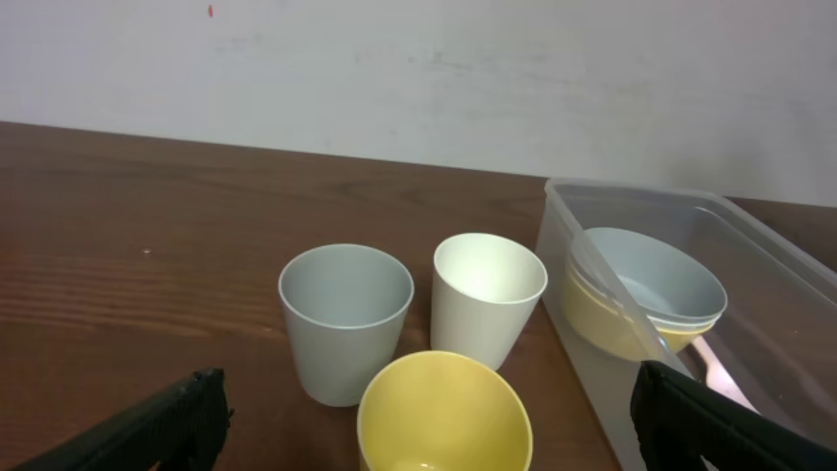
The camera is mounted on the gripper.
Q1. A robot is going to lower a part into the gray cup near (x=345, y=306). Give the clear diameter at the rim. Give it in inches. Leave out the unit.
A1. 3

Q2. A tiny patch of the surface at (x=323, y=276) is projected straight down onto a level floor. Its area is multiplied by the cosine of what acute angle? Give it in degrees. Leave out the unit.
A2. 82

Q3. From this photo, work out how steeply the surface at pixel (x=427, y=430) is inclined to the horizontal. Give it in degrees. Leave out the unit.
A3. 80

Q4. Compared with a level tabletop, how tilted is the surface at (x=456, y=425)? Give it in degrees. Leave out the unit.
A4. 80

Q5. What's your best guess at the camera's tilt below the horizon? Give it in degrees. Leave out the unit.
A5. 33

